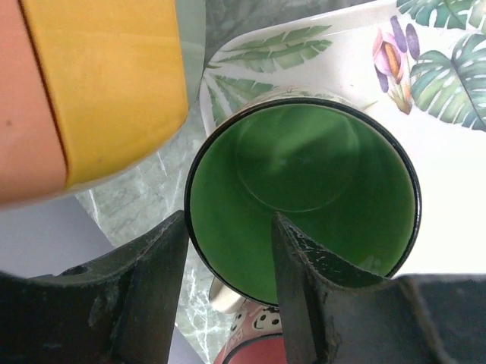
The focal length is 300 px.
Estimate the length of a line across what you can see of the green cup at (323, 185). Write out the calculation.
Real size: about 9.6 cm
Opposite edges: (187, 220), (411, 163)
Apparent size = sqrt((411 - 187)^2 + (220 - 163)^2) = 231 px
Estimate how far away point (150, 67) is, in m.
0.10
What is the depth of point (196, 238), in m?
0.14
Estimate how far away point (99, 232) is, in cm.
29.7
